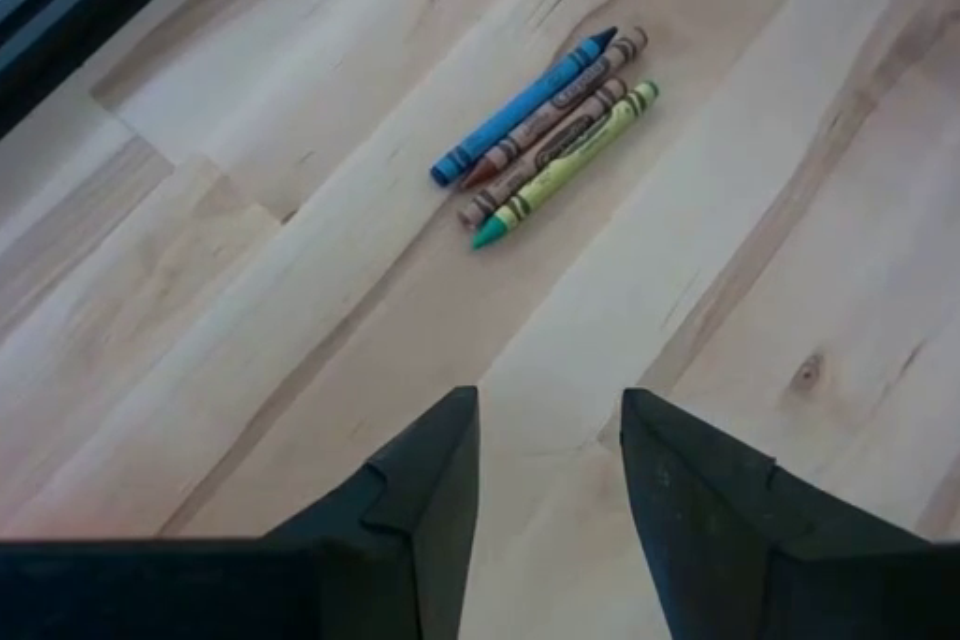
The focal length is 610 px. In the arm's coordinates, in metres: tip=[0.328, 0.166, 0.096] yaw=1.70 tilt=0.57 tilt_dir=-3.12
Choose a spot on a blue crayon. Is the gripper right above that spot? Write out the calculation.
Blue crayon: pixel (560, 75)
Spot straight below the gripper: (509, 428)
Offset right in the picture: about 0.019 m
Offset up in the picture: about 0.128 m
Picture right, in the arm's axes = (cos(yaw), sin(yaw)) = (cos(1.70), sin(1.70)) = (-0.129, 0.992)
Picture up, in the arm's axes = (-sin(yaw), cos(yaw)) = (-0.992, -0.129)
Move = offset right * picture right + offset up * picture up = 0.019 * (-0.129, 0.992) + 0.128 * (-0.992, -0.129) = (-0.129, 0.002) m
New position = tip + move = (0.328, 0.166) + (-0.129, 0.002) = (0.199, 0.168) m
Length of the move = sqrt((-0.129)^2 + 0.002^2) = 0.129 m
Lined up (within 0.02 m)? 0.129 >= 0.02, so no
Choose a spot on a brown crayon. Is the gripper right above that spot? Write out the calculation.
Brown crayon: pixel (532, 163)
Spot straight below the gripper: (509, 428)
Offset right in the picture: about 0.008 m
Offset up in the picture: about 0.094 m
Picture right, in the arm's axes = (cos(yaw), sin(yaw)) = (cos(1.70), sin(1.70)) = (-0.129, 0.992)
Picture up, in the arm's axes = (-sin(yaw), cos(yaw)) = (-0.992, -0.129)
Move = offset right * picture right + offset up * picture up = 0.008 * (-0.129, 0.992) + 0.094 * (-0.992, -0.129) = (-0.094, -0.004) m
New position = tip + move = (0.328, 0.166) + (-0.094, -0.004) = (0.234, 0.162) m
Length of the move = sqrt((-0.094)^2 + (-0.004)^2) = 0.094 m
Lined up (within 0.02 m)? 0.094 >= 0.02, so no
